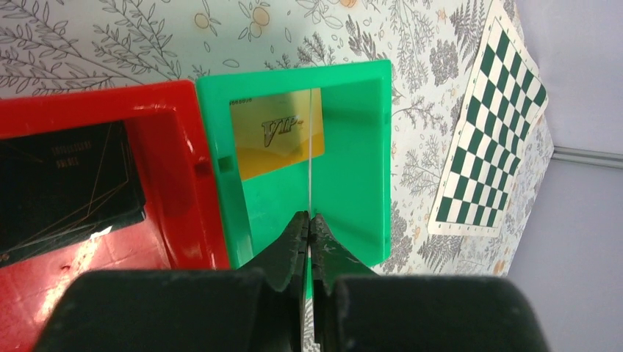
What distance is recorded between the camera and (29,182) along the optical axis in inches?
5.30

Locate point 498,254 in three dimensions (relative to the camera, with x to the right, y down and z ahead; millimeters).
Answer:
(417, 170, 704)

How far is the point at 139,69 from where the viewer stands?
0.562 feet

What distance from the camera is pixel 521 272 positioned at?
803 mm

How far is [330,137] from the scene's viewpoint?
0.750 feet

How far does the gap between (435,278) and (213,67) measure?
198mm

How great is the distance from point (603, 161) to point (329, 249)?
97.2 centimetres

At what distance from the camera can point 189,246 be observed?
6.06 inches

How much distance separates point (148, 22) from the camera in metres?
0.169

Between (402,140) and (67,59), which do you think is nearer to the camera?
(67,59)

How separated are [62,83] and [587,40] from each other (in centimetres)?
66.6

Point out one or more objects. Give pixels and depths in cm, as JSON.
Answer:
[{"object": "gold card", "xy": [272, 139], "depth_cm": 20.0}, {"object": "thin card", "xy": [317, 147], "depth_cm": 22.9}, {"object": "black card", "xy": [66, 191], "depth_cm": 14.5}]

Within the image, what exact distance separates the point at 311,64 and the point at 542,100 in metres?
0.622

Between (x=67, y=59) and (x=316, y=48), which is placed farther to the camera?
(x=316, y=48)

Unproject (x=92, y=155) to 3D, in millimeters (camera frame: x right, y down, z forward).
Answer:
(-104, -12, 148)

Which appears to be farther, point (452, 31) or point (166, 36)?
point (452, 31)

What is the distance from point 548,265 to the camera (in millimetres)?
773

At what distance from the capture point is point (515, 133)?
1.948 ft
